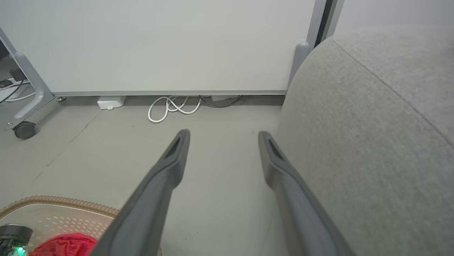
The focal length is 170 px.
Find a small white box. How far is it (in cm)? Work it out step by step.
Position in the image: (111, 102)
Edges: (97, 103), (123, 102)
Apparent size = √((123 − 97)² + (103 − 102)²) = 26 px
Real size ≈ 10.0 cm
Distance from the camera = focal length × real size / apparent size = 170 × 10.0 / 26 = 65.4 cm
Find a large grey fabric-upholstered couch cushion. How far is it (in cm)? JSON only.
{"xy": [372, 142], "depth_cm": 12.2}
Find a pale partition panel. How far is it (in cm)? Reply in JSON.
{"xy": [159, 42], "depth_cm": 52.8}
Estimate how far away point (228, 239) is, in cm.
35.3
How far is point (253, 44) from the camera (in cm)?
51.7
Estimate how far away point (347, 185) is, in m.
0.132
